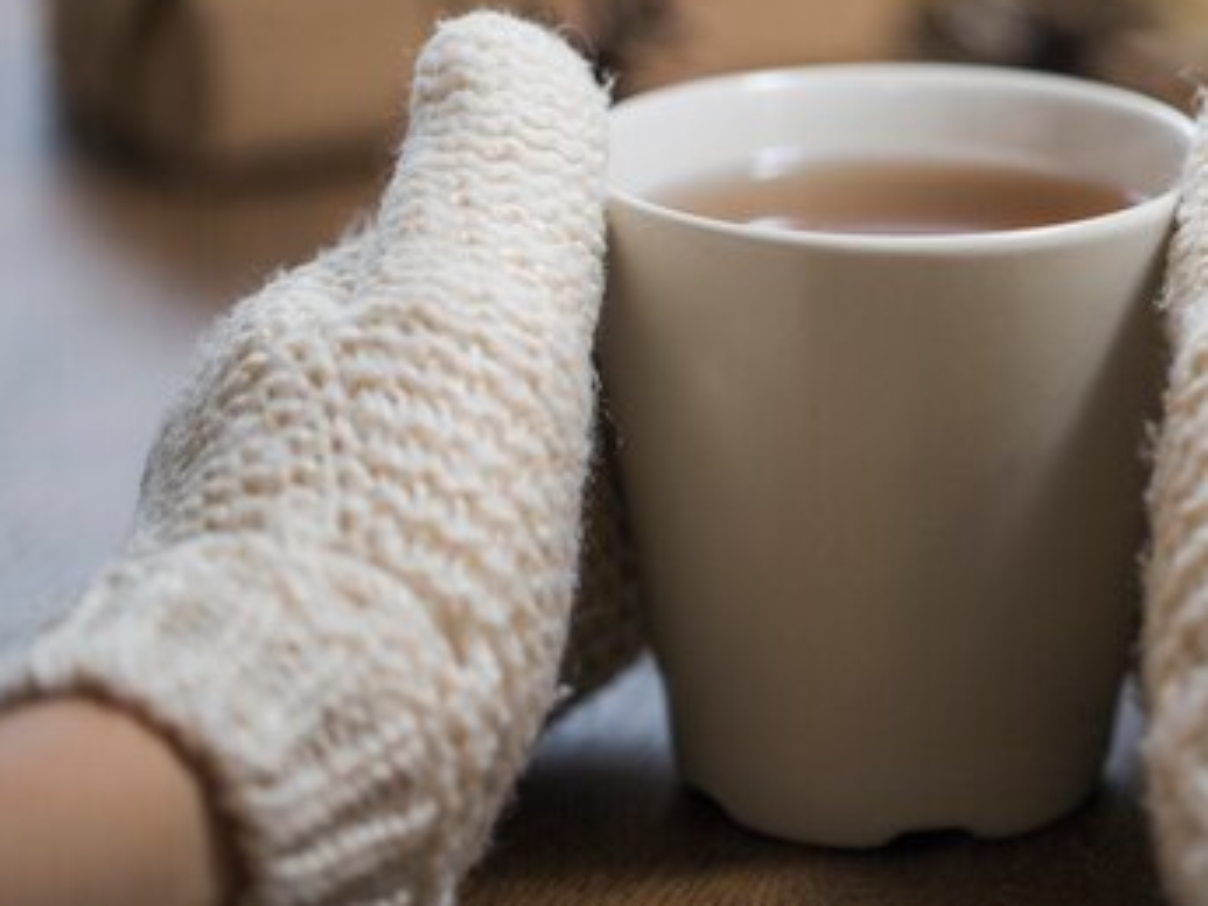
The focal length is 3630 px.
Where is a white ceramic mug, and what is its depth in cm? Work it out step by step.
Position in the image: (891, 449)
Edge pixels: (884, 71), (884, 841)
Apparent span = 841 - 71 = 770 px
Physical span ~ 10.3 cm
Distance = focal length * physical span / apparent span = 3630 * 10.3 / 770 = 48.6 cm
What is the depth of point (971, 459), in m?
0.481
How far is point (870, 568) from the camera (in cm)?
48.3
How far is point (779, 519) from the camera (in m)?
0.483
